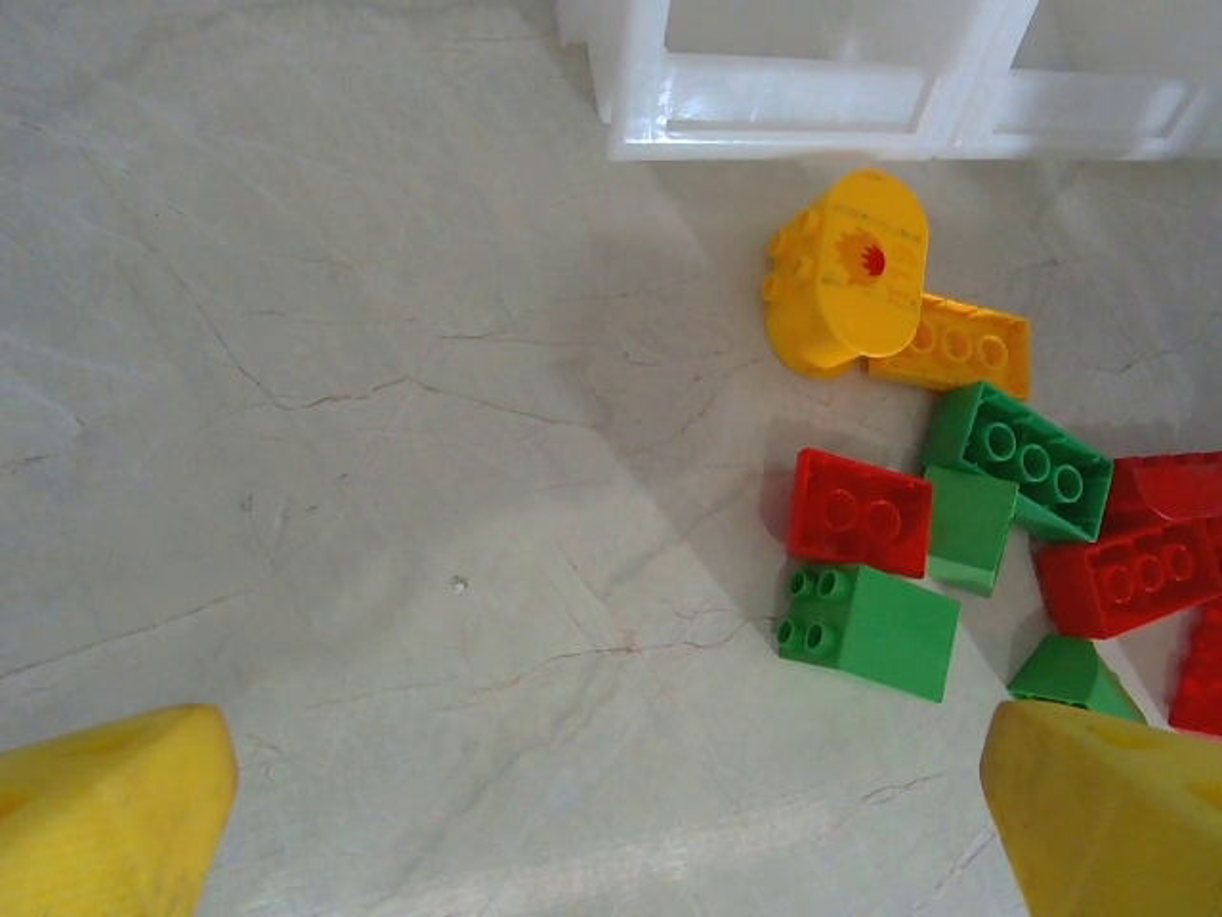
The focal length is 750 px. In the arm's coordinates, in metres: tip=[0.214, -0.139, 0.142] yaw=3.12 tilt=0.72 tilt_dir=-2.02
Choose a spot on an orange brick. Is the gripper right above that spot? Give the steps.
Orange brick: pixel (955, 344)
Spot straight below the gripper: (451, 669)
Error right in the picture ≈ 0.175 m
Error up in the picture ≈ 0.108 m
Picture right, in the arm's axes = (cos(yaw), sin(yaw)) = (cos(3.12), sin(3.12)) = (-1.000, 0.022)
Picture up, in the arm's axes = (-sin(yaw), cos(yaw)) = (-0.022, -1.000)
Move = error right × picture right + error up × picture up = 0.175 × (-1.000, 0.022) + 0.108 × (-0.022, -1.000) = (-0.177, -0.104) m
New position = tip + move = (0.214, -0.139) + (-0.177, -0.104) = (0.037, -0.243) m
Length of the move = √((-0.177)² + (-0.104)²) = 0.205 m
Lined up (within 0.02 m)? 0.205 ≥ 0.02, so no
